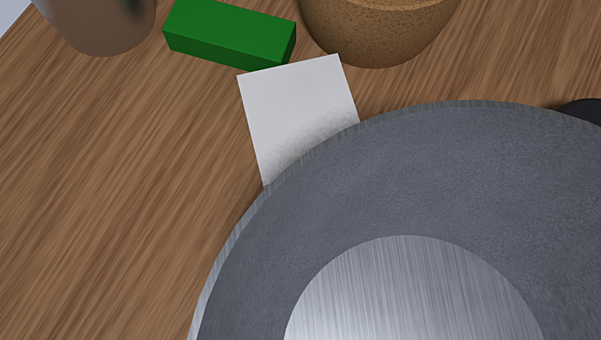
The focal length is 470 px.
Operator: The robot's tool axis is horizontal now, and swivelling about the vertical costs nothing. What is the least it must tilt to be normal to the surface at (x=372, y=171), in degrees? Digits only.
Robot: 8
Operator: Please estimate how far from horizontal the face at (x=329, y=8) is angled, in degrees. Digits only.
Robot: 89
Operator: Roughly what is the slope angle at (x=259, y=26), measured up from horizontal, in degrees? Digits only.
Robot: 0
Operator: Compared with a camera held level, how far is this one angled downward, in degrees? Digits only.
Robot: 71
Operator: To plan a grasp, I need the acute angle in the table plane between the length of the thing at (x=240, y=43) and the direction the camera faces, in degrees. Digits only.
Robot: 74
